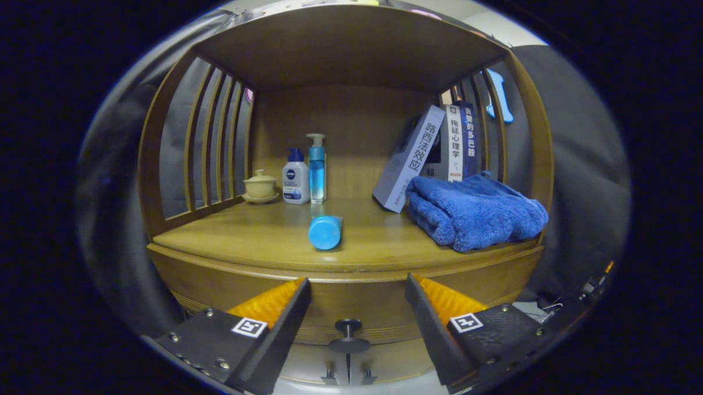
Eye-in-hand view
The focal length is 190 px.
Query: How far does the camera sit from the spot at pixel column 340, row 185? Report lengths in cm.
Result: 52 cm
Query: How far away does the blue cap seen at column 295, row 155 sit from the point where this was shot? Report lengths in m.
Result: 0.41 m
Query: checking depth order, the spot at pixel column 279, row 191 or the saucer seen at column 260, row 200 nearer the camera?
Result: the saucer seen at column 260, row 200
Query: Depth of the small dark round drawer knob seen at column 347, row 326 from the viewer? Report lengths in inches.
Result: 6 in
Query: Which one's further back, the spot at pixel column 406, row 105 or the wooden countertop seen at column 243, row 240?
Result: the spot at pixel column 406, row 105
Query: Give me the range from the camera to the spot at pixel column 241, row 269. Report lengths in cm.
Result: 15 cm
